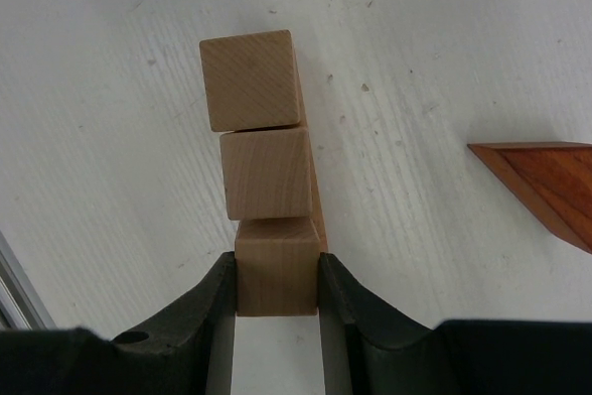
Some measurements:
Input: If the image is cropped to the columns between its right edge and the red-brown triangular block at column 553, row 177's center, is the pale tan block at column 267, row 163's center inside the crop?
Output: no
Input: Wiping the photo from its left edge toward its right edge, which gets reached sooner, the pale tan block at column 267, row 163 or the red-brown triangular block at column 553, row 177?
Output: the pale tan block
